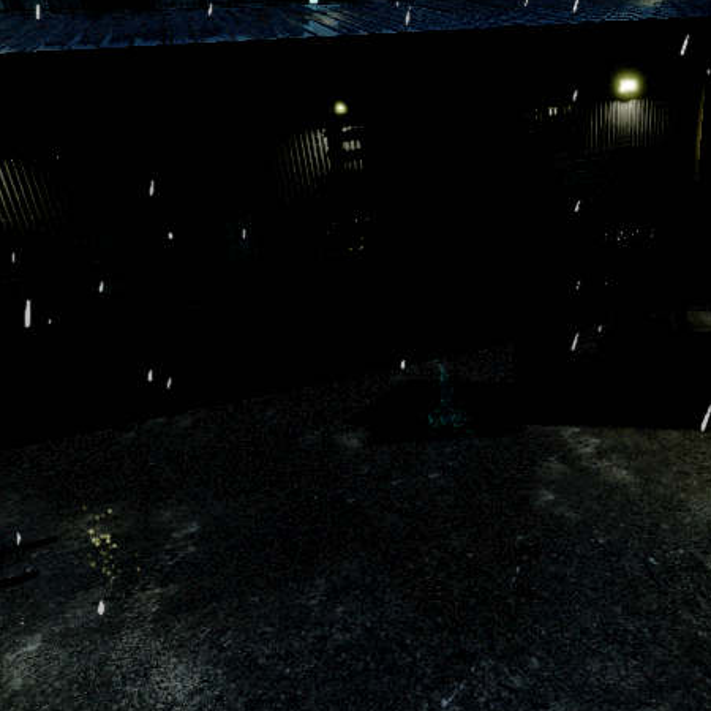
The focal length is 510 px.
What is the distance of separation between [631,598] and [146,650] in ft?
12.0

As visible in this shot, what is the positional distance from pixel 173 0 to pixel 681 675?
19.3 metres

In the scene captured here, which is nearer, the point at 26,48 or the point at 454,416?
the point at 454,416

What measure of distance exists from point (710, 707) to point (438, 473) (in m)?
3.29

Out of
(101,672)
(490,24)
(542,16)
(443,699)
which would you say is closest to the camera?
(443,699)

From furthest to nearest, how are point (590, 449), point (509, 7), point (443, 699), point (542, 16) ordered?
1. point (509, 7)
2. point (542, 16)
3. point (590, 449)
4. point (443, 699)

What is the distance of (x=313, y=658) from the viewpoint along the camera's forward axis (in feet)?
11.1

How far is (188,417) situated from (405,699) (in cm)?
673

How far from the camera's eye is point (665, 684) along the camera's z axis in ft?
9.11

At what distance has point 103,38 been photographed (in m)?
8.93

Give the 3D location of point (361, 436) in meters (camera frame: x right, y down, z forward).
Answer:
(0.10, 1.18, 6.97)

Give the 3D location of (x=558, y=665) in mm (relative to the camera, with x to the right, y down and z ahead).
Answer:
(1310, 2010, 3018)

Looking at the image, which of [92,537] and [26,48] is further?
[26,48]

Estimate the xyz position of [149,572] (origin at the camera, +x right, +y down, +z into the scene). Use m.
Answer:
(-1.92, 2.07, 4.66)

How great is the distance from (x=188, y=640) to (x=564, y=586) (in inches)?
115

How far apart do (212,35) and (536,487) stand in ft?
28.8

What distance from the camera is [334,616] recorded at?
3.74 m

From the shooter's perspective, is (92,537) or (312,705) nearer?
(312,705)

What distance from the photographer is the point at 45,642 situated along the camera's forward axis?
397 centimetres

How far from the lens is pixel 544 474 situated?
5285 millimetres

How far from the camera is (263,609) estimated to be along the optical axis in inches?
156

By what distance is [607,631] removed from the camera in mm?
3215

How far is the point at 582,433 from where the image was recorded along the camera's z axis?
19.9 feet
